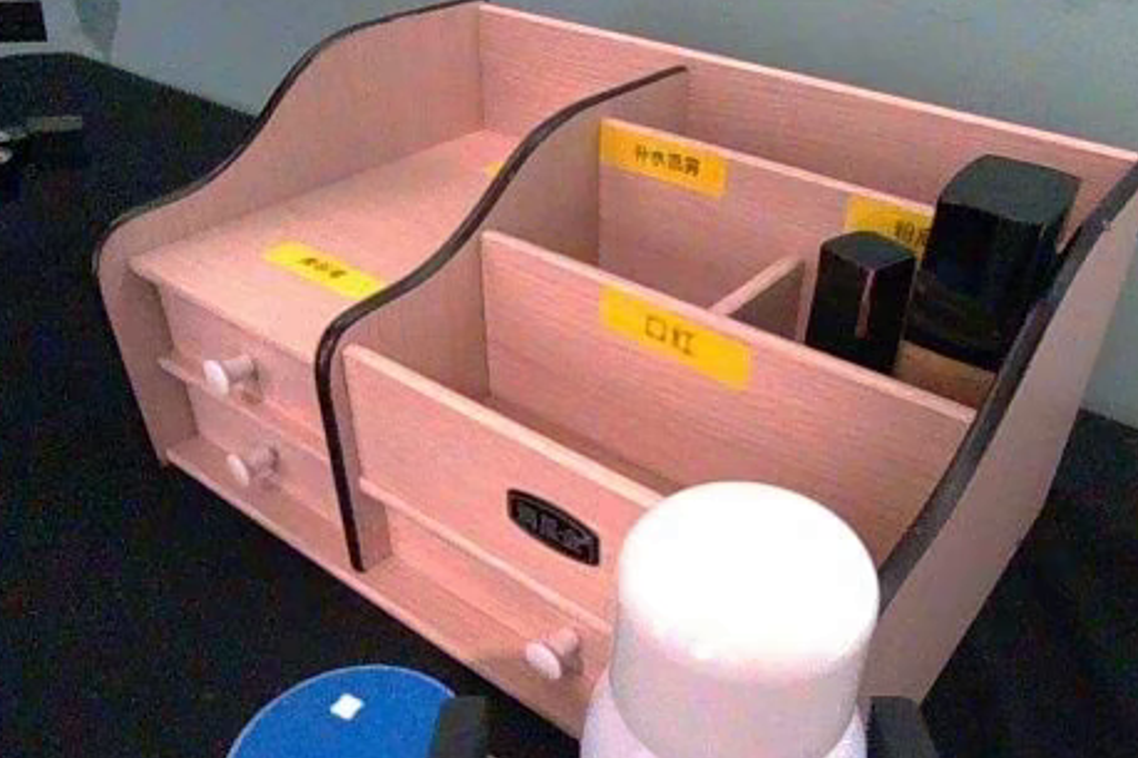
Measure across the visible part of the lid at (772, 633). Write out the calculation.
Real size ≈ 3.2 cm
Edges: (617, 622), (867, 641)
Apparent size = sqrt((867 - 617)^2 + (641 - 622)^2) = 251 px
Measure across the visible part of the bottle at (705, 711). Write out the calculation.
Real size ≈ 4.2 cm
Edges: (592, 703), (860, 724)
Apparent size = sqrt((860 - 592)^2 + (724 - 703)^2) = 269 px
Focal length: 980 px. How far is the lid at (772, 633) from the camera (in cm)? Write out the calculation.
Distance = focal length * real size / apparent size = 980 * 3.2 / 251 = 12.5 cm
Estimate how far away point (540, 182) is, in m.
0.316
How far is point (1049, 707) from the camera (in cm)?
28.8
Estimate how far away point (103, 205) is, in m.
0.561
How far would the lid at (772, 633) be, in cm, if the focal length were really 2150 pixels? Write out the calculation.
Distance = focal length * real size / apparent size = 2150 * 3.2 / 251 = 27.4 cm
